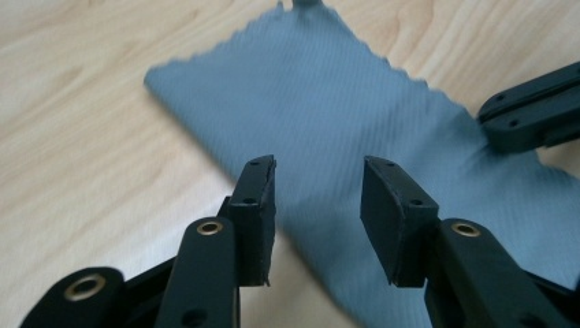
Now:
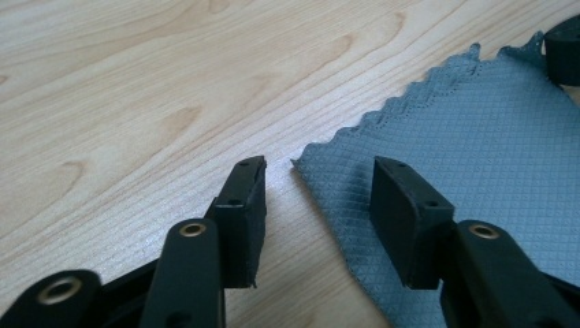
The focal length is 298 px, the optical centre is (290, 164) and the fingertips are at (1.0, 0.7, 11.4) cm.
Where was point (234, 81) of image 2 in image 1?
[108, 47]
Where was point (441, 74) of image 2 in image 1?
[256, 23]
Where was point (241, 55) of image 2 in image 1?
[114, 31]
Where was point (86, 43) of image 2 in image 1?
out of view
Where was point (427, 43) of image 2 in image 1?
[251, 7]
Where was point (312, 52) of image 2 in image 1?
[167, 23]
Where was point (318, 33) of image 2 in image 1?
[172, 11]
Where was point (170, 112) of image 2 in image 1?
[57, 75]
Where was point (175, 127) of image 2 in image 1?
[62, 84]
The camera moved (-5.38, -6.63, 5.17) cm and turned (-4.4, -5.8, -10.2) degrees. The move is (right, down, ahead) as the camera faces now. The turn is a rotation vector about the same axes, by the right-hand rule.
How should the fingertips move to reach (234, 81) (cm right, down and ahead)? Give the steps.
In image 1: (108, 47)
Lens distortion: small
Without the rotation = (108, 47) rotated by (4.4, 5.8, 10.2) degrees = (166, -1)
Shift in y = -1 - 81 = -82 px
Pixels from centre = -1 - 164 = -165 px
Depth = (focal length × move down - pixels from centre × move ahead) / shift = (298 × (-6.63) - (-165) × 5.17) / (-82) = (-1975.74 - (-853.05)) / (-82) = -1122.69 / (-82) = 13.7 cm
Right of the camera = (x - centre x) × depth / focal length = (234 - 290) × 13.7 / 298 = -2.6 cm
Down from the camera = (y - centre y) × depth / focal length = (81 - 164) × 13.7 / 298 = -3.8 cm
From the fingertips = (right, down, depth) - fingertips = (-2.6, -3.8, 13.7) - (1.0, 0.7, 11.4) = (-3.6, -4.5, 2.3) cm
Is that point where the fingertips would close? no
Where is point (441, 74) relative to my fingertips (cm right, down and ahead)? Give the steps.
In image 1: (256, 23)
Lens distortion: small
Without the rotation = (256, 23) rotated by (4.4, 5.8, 10.2) degrees = (314, -7)
Shift in x = 314 - 441 = -127 px
Pixels from centre = 314 - 290 = 24 px
Depth = (focal length × move right - pixels from centre × move ahead) / shift = (298 × (-5.38) - 24 × 5.17) / (-127) = (-1603.24 - 124.08) / (-127) = -1727.32 / (-127) = 13.6 cm
Right of the camera = (x - centre x) × depth / focal length = (441 - 290) × 13.6 / 298 = 6.9 cm
Down from the camera = (y - centre y) × depth / focal length = (74 - 164) × 13.6 / 298 = -4.1 cm
From the fingertips = (right, down, depth) - fingertips = (6.9, -4.1, 13.6) - (1.0, 0.7, 11.4) = (5.9, -4.8, 2.2) cm
Is that point where the fingertips would close? no
